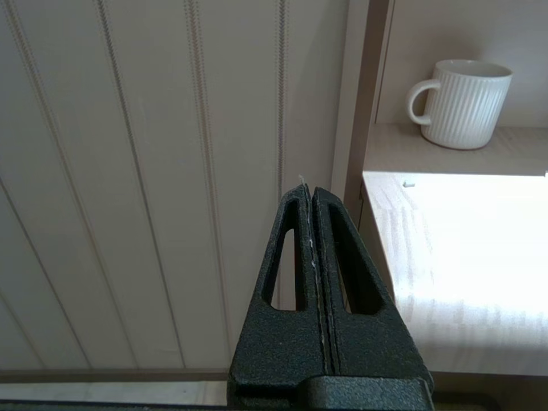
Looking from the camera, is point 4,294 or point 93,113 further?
point 4,294

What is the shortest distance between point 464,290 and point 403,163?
0.210m

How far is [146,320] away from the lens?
938mm

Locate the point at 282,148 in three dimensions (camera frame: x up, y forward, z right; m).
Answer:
(0.100, 0.651, 0.016)

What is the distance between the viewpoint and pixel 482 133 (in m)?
0.492

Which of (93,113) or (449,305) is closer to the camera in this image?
(449,305)

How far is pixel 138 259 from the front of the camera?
32.02 inches

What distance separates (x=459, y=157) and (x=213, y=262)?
53.9 cm

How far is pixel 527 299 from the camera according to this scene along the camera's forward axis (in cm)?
26.9

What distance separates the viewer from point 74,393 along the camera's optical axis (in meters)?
1.044

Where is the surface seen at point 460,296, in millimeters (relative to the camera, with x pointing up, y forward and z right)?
(-70, 283, 145)

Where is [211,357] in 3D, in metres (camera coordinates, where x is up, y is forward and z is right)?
(-0.425, 1.034, -0.174)

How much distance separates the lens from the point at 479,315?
0.917ft

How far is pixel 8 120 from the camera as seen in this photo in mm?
623

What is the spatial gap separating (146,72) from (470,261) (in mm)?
516

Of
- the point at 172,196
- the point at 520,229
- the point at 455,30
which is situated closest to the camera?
the point at 520,229

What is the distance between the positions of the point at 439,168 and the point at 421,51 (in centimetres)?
20.5

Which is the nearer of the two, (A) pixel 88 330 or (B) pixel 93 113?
(B) pixel 93 113

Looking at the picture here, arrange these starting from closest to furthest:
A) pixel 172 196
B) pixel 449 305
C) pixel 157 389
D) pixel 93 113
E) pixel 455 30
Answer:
pixel 449 305, pixel 455 30, pixel 93 113, pixel 172 196, pixel 157 389

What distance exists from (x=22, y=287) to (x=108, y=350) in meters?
0.289

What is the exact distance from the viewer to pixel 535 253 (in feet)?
0.979

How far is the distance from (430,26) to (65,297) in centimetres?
93.6

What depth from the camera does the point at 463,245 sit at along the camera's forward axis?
31.8 cm
